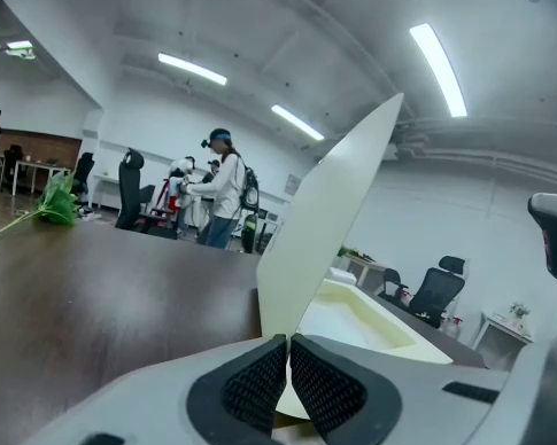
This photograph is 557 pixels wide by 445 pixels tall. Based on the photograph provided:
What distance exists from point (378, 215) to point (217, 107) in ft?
13.753

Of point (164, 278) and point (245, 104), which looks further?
point (245, 104)

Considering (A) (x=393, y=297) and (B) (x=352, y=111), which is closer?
(A) (x=393, y=297)

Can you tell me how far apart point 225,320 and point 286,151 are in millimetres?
4752

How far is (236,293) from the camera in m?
0.385

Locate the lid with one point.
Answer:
(334, 220)

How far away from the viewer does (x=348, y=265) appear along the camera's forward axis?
11.101ft

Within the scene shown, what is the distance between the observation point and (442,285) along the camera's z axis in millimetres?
1363

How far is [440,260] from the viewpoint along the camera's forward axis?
1558 millimetres

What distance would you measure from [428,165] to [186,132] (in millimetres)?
4876

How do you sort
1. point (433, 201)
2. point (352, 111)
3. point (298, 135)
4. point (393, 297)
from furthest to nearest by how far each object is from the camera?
point (298, 135) → point (352, 111) → point (433, 201) → point (393, 297)

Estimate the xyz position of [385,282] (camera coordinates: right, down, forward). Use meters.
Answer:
(1.381, 0.745, 1.923)

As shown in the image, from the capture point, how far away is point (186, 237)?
316.7 centimetres

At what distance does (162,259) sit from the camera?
1.361ft

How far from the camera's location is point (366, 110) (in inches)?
111.50

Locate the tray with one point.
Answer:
[380,324]

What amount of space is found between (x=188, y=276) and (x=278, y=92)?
3714mm

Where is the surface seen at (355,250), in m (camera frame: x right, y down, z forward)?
(1.204, 0.420, 2.544)

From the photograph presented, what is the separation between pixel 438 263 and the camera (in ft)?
6.748
